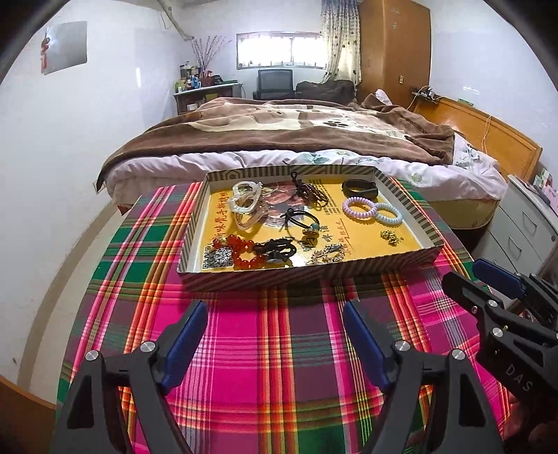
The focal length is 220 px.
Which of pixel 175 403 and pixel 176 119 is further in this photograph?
pixel 176 119

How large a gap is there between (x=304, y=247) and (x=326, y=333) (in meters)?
0.11

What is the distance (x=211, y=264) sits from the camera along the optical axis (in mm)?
246

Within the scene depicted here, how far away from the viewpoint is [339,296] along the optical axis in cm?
21.6

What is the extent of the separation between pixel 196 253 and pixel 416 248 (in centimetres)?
30.2

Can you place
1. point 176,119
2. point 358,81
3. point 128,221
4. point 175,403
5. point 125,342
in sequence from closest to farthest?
point 175,403
point 125,342
point 128,221
point 176,119
point 358,81

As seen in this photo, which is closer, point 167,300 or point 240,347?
point 240,347

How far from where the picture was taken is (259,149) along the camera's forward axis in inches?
26.26

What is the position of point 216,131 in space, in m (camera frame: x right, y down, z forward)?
(-0.257, -0.478, 0.799)

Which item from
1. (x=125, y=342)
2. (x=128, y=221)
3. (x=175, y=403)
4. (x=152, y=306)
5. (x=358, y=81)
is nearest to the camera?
(x=175, y=403)

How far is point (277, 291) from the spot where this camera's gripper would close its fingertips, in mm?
93

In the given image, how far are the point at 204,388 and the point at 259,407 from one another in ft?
0.16

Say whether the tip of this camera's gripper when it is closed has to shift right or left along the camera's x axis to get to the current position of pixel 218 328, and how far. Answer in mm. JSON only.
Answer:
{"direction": "left", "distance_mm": 56}

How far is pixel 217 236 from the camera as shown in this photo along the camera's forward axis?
0.28m

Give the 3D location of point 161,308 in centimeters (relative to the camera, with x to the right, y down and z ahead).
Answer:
(-12.5, 7.0, 20.2)

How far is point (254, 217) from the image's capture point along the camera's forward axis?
0.28 metres

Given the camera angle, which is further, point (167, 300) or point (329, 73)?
point (329, 73)

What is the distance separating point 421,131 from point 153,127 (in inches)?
61.88

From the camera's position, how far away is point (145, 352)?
0.07m

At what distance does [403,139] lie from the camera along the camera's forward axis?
0.92 meters

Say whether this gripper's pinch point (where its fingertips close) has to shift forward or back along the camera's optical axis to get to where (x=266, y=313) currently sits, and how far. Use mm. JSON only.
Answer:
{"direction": "forward", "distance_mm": 72}

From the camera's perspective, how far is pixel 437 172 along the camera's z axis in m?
0.63

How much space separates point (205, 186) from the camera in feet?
1.10

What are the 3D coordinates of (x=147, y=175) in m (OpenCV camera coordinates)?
(-0.441, -0.236, 0.608)

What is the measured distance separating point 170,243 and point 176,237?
1.4cm

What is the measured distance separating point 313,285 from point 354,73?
284.9 cm

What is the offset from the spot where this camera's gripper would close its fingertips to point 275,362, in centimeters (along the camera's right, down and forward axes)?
(-0.1, 6.8, 3.6)
